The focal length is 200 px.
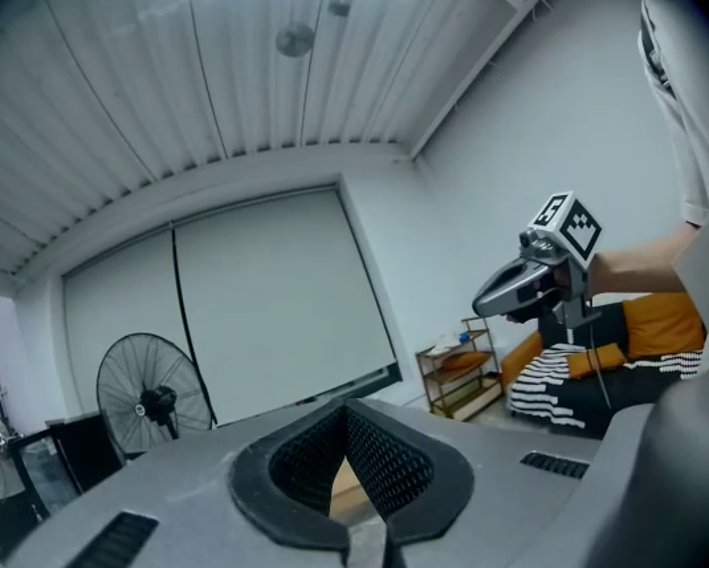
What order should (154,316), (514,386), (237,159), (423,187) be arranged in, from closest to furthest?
(514,386), (154,316), (237,159), (423,187)

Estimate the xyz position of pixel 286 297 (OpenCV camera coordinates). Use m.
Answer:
(-0.585, 0.117, 1.672)

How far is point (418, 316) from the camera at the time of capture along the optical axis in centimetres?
179.2

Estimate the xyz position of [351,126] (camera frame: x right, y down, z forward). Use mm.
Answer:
(-4, -1569, 1750)

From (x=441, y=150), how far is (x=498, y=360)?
2.29m

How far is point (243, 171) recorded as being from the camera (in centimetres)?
153.1

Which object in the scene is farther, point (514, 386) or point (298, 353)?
point (298, 353)

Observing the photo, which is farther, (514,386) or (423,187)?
(423,187)

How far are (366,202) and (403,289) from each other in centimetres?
91.5

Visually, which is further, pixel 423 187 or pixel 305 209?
pixel 423 187

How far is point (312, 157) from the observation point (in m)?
1.75

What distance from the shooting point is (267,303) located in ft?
5.28

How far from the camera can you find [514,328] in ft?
5.30

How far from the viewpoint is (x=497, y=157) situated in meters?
1.43

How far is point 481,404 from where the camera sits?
1439 mm

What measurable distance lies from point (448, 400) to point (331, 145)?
277.8cm

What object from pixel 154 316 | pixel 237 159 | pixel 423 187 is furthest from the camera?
pixel 423 187

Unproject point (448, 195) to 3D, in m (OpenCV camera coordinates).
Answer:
(1.029, -0.971, 2.039)

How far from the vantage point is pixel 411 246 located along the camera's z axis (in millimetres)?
1946

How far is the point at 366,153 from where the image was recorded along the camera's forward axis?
196.5 cm

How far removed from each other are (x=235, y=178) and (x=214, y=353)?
152.5 cm

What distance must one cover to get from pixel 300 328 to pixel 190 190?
62.26 inches

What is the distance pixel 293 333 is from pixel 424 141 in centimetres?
243.3
